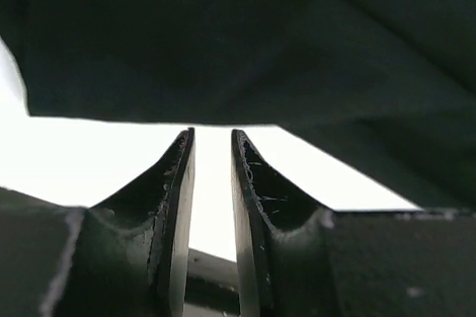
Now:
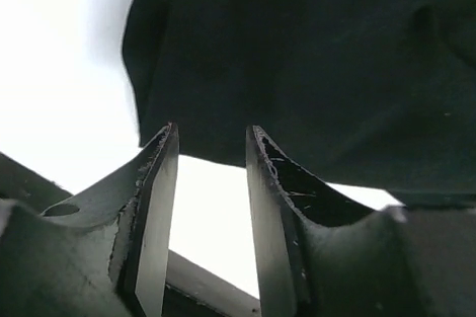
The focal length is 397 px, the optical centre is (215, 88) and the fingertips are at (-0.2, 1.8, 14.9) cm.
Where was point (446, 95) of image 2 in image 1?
[322, 30]
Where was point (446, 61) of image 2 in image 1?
out of view
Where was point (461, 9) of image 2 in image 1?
out of view
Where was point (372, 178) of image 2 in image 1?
[262, 116]
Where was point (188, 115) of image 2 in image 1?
[72, 76]
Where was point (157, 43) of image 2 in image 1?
[26, 6]
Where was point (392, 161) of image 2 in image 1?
[276, 98]
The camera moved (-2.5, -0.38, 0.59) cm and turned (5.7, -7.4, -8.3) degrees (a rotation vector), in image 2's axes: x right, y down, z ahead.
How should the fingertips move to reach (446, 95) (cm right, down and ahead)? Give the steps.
In image 1: (322, 30)
Lens distortion: small
With the camera's turn undone = (322, 30) rotated by (-5.7, 7.4, 8.3) degrees = (383, 88)
Parallax in x = 383 - 446 = -63 px
Pixels from centre = 383 - 215 = 168 px
Depth = (focal length × move right - pixels from centre × move ahead) / parallax = (397 × (-2.5) - 168 × 0.59) / (-63) = (-992.5 - 99.12) / (-63) = -1091.62 / (-63) = 17.3 cm
Right of the camera = (x - centre x) × depth / focal length = (446 - 215) × 17.3 / 397 = 10.1 cm
Down from the camera = (y - centre y) × depth / focal length = (95 - 88) × 17.3 / 397 = 0.3 cm
Offset = (right, down, depth) - fingertips = (10.1, 0.3, 17.3) - (-0.2, 1.8, 14.9) = (10.3, -1.5, 2.4) cm
Between the fingers? no
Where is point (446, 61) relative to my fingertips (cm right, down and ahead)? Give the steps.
In image 1: out of view, so can't triangulate
Depth ≈ 17.2 cm
Right of the camera = (x - centre x) × depth / focal length = (446 - 215) × 17.2 / 397 = 10.0 cm
Down from the camera = (y - centre y) × depth / focal length = (61 - 88) × 17.2 / 397 = -1.2 cm
Offset = (right, down, depth) - fingertips = (10.0, -1.2, 17.2) - (-0.2, 1.8, 14.9) = (10.2, -3.0, 2.3) cm
Between the fingers? no
